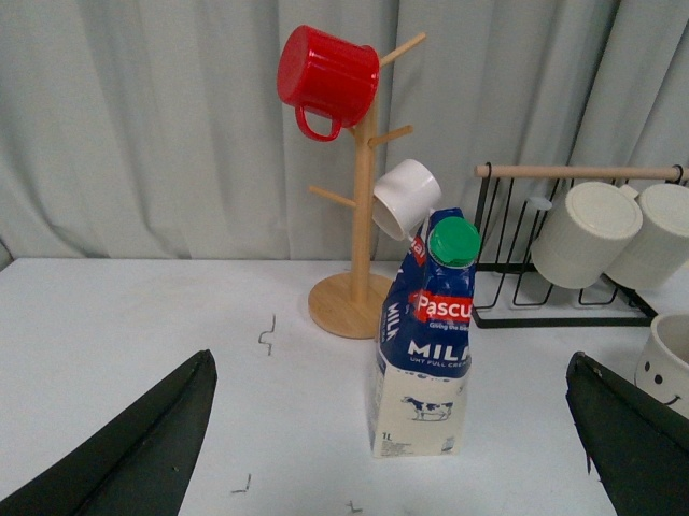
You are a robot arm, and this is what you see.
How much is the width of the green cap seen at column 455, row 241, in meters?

0.030 m, roughly.

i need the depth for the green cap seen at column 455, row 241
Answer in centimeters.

Close to 26.4 cm.

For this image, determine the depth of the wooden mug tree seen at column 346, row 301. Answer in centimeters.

52.6 cm from the camera.

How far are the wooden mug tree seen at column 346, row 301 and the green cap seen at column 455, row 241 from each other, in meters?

About 0.276 m apart.

